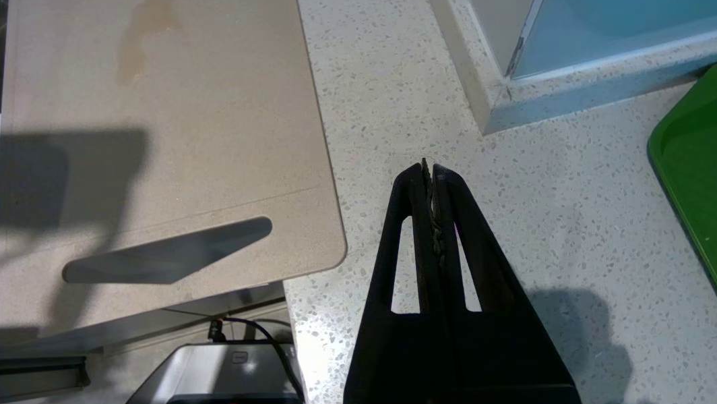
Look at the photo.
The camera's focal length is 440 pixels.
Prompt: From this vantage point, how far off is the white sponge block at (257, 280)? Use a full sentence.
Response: The camera can't see the white sponge block from here.

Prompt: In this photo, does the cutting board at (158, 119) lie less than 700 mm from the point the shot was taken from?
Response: Yes.

